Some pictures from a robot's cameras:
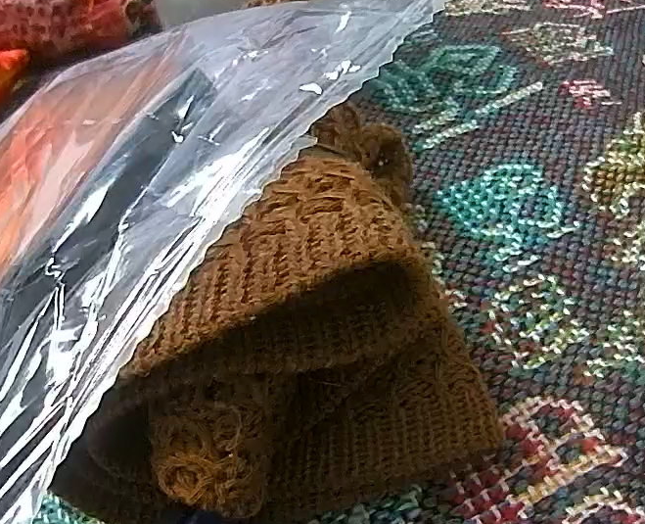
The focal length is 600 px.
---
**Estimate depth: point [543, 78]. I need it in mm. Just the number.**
198

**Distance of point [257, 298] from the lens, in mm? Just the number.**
88

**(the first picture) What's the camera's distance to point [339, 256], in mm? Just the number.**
90

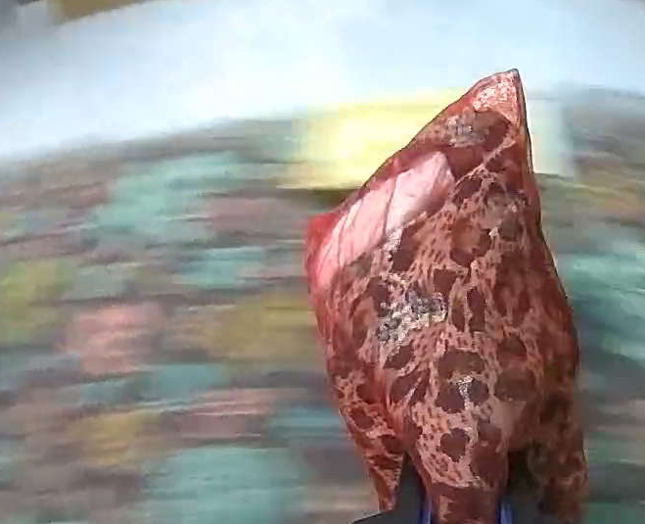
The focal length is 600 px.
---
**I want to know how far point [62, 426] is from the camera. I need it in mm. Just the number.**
411

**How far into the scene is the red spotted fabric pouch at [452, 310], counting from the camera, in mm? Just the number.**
105

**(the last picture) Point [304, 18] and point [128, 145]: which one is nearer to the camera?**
point [128, 145]

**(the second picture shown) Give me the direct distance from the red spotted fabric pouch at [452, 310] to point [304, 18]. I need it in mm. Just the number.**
2150

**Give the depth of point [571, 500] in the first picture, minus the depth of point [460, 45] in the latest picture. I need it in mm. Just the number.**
-1603

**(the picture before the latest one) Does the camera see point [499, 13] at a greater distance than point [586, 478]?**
yes

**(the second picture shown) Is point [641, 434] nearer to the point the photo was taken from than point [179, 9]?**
yes

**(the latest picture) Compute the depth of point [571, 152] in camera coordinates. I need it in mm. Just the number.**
476

